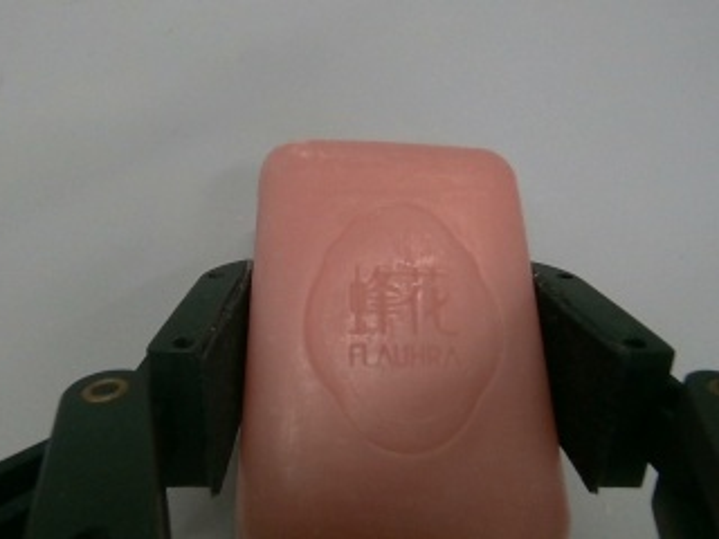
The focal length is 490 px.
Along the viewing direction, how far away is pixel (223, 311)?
3 inches
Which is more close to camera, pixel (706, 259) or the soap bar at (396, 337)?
The soap bar at (396, 337)
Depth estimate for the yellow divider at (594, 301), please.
Not in the image
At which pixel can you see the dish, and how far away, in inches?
Not in the image
